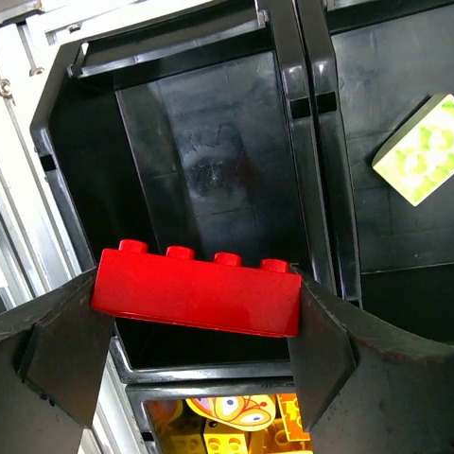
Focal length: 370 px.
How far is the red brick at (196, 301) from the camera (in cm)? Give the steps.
Actual span ≈ 2.0 cm
Edges: (193, 327), (202, 261)
Apparent span = √((202 - 193)² + (327 - 261)²) = 67 px
Distance from the camera = focal length · actual span / apparent span = 370 · 2.0 / 67 = 11.0 cm
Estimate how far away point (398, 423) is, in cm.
6.1
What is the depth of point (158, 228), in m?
0.251
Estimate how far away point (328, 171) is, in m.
0.145
